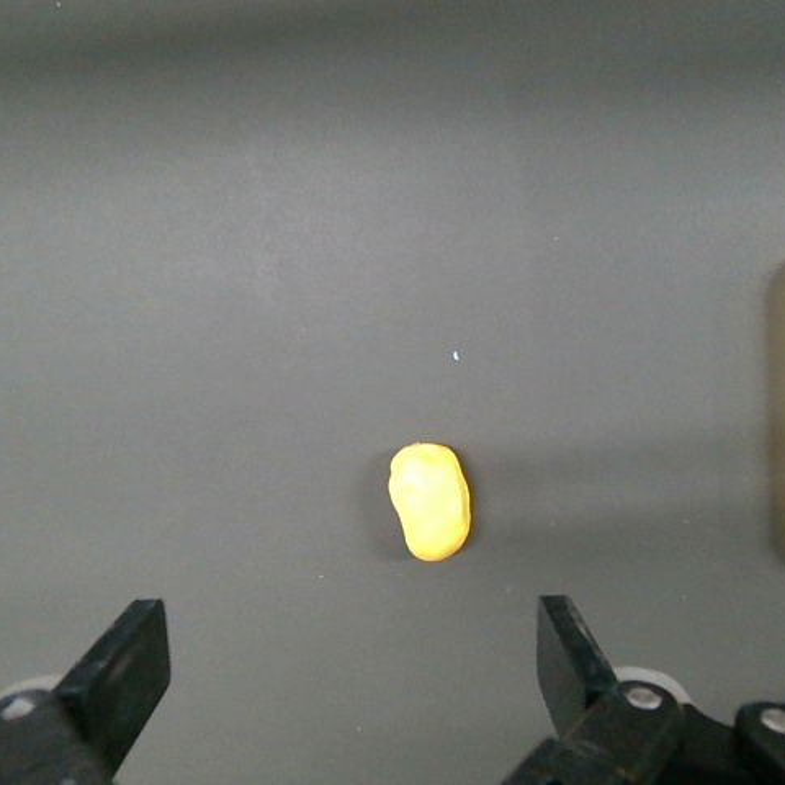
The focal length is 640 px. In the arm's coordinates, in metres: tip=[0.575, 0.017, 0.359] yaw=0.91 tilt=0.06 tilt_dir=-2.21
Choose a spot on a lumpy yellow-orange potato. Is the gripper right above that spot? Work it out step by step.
Lumpy yellow-orange potato: at (427, 481)
Where the gripper would land: (407, 433)
Gap right in the image ≈ 0.018 m
Gap up in the image ≈ -0.031 m
Image right, in the arm's axes = (cos(yaw), sin(yaw)) = (cos(0.91), sin(0.91)) = (0.614, 0.790)
Image up, in the arm's axes = (-sin(yaw), cos(yaw)) = (-0.790, 0.614)
Move = gap right * image right + gap up * image up = 0.018 * (0.614, 0.790) + (-0.031) * (-0.790, 0.614) = (0.036, -0.005) m
Target = tip + move = (0.575, 0.017) + (0.036, -0.005) = (0.611, 0.012) m
Distance to move = sqrt(0.036^2 + (-0.005)^2) = 0.036 m
Lined up (within 0.02 m)? 0.036 >= 0.02, so no
